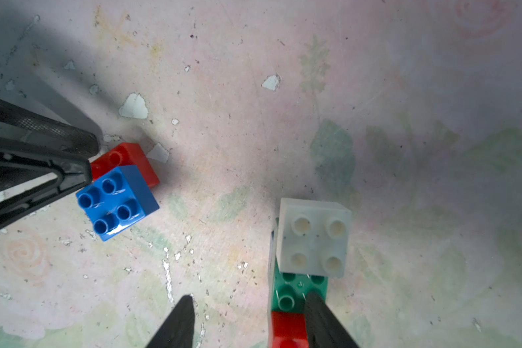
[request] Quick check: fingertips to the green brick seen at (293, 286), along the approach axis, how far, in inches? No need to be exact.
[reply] 1 in.
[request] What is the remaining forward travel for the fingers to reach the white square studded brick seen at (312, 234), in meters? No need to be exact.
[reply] 0.02 m.
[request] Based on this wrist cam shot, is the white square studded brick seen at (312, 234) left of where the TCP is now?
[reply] No.
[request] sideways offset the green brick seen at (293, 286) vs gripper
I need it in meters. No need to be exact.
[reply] Right: 0.03 m.
